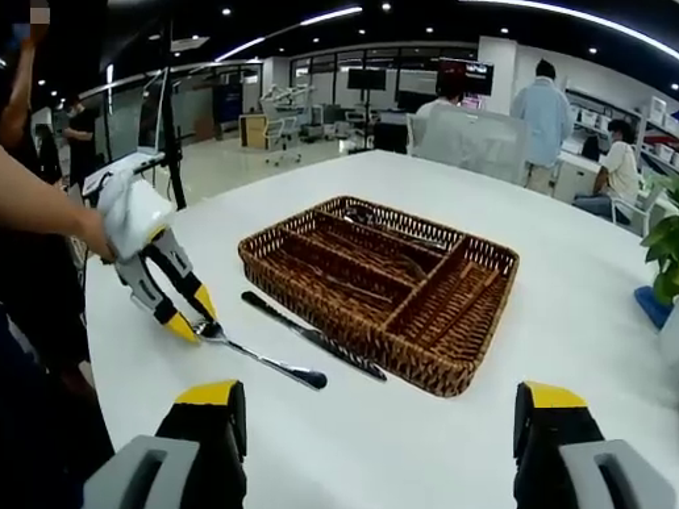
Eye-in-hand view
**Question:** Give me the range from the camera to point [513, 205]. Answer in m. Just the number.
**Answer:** 0.647

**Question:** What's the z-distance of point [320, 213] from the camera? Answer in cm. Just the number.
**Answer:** 48.6

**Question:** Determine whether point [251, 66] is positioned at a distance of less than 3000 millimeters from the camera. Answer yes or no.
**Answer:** no

